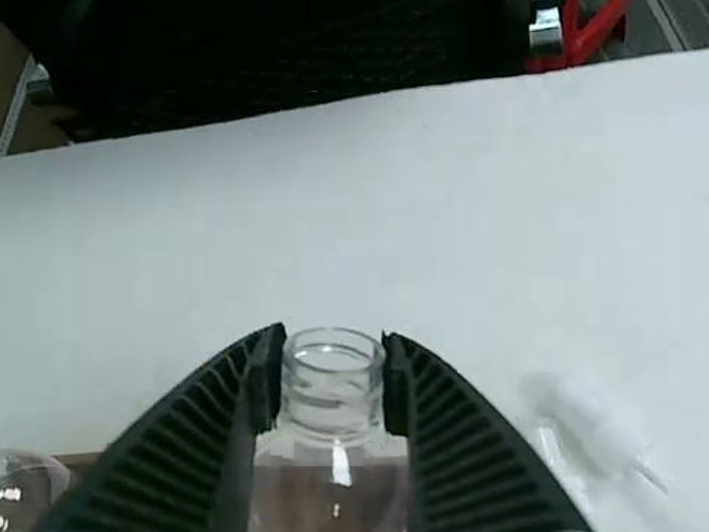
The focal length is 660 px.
[request] Distance from the spot at pixel (301, 209) to the spot at pixel (161, 496) (centimeters)?
[reply] 26.2 cm
[request] Distance from the spot at pixel (225, 160) to the spot at pixel (676, 119) (centimeters)?
[reply] 24.5 cm
[request] Distance from the spot at pixel (317, 222) to the spot at pixel (575, 342) (centimeters)?
[reply] 13.6 cm
[request] Which is the far one, the spot at pixel (575, 342) or the spot at pixel (225, 160)?
[reply] The spot at pixel (225, 160) is deeper.
[request] How far does the spot at pixel (301, 209) lie from the point of view of this shot (centimeters)?
[reply] 34.7 cm.
[request] Please tell me whether the spot at pixel (161, 496) or the spot at pixel (676, 119) is farther from the camera.
[reply] The spot at pixel (676, 119) is more distant.
[request] the spot at pixel (317, 222) further than 20 cm from cam
[reply] yes
